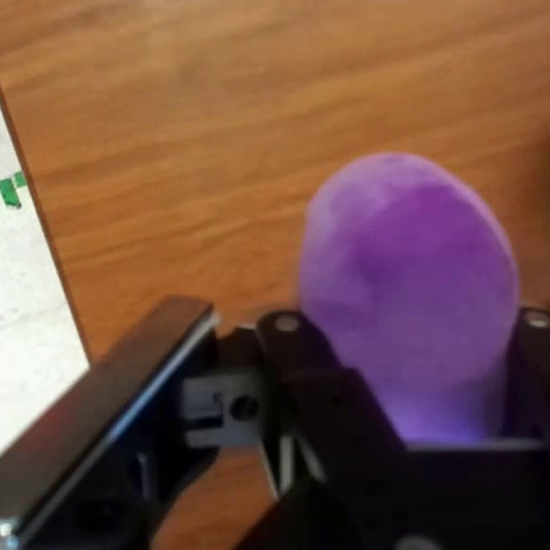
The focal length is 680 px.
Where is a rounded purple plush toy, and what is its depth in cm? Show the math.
Location: (409, 279)
Endpoints: (299, 283), (515, 313)
Apparent span = √((515 − 299)² + (313 − 283)²) = 218 px
True span ≈ 4.3 cm
Distance from the camera = focal length × true span / apparent span = 680 × 4.3 / 218 = 13.4 cm
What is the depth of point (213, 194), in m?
0.29
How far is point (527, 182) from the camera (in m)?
0.28
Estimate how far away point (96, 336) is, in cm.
29.7
